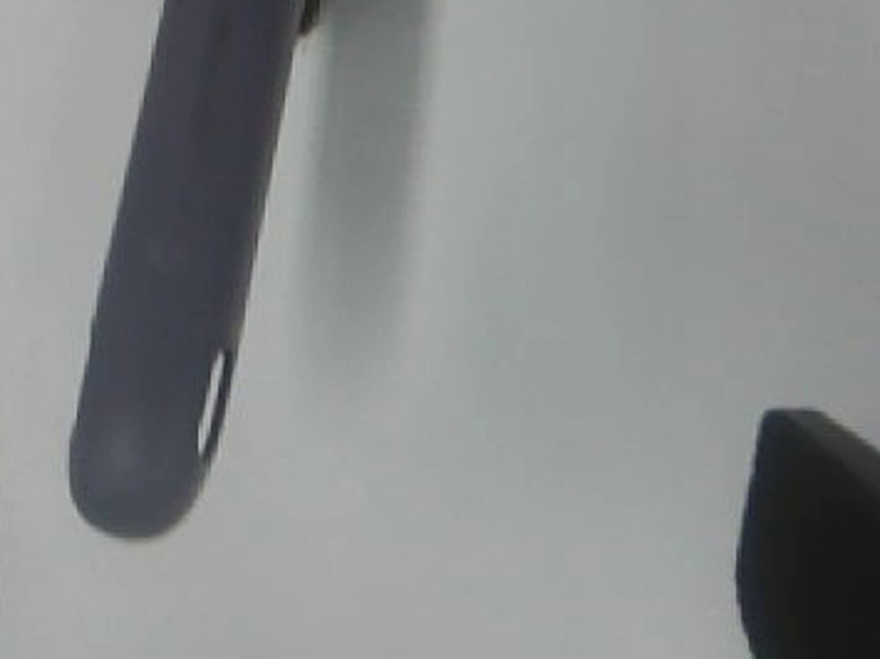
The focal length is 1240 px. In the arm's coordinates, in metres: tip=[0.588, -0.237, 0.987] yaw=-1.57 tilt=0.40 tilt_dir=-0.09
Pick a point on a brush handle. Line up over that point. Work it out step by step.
Brush handle: at (177, 276)
Going straight down, the gripper lands at: (315, 312)
Gap right in the image ≈ -0.030 m
Gap up in the image ≈ 0.017 m
Image right, in the arm's axes = (cos(yaw), sin(yaw)) = (cos(-1.57), sin(-1.57)) = (0.001, -1.000)
Image up, in the arm's axes = (-sin(yaw), cos(yaw)) = (1.000, 0.001)
Move = gap right * image right + gap up * image up = -0.030 * (0.001, -1.000) + 0.017 * (1.000, 0.001) = (0.017, 0.030) m
New position = tip + move = (0.588, -0.237) + (0.017, 0.030) = (0.605, -0.207) m
Distance to move = sqrt(0.017^2 + 0.030^2) = 0.034 m
Lined up already (within 0.02 m)? 0.034 >= 0.02, so no
